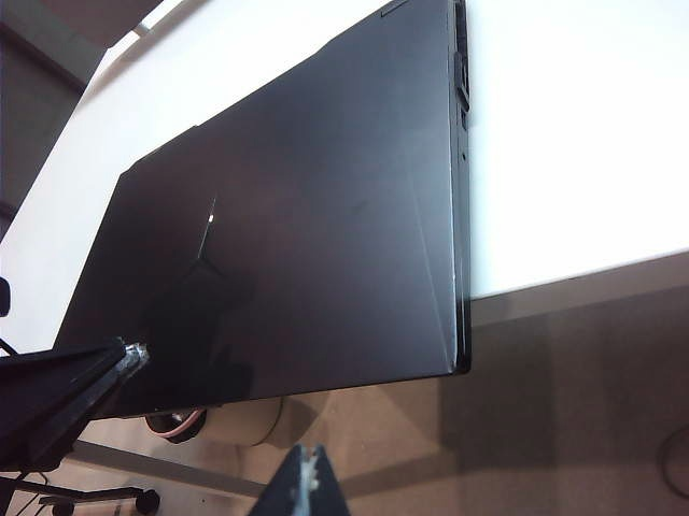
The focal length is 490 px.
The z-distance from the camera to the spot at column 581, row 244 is 7 in.
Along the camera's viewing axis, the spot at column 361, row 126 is 11 in out.
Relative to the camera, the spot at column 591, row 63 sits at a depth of 9 in.
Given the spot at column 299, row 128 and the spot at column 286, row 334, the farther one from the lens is the spot at column 299, row 128.
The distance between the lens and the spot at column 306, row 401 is 50 in.
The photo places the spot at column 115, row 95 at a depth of 32 in.
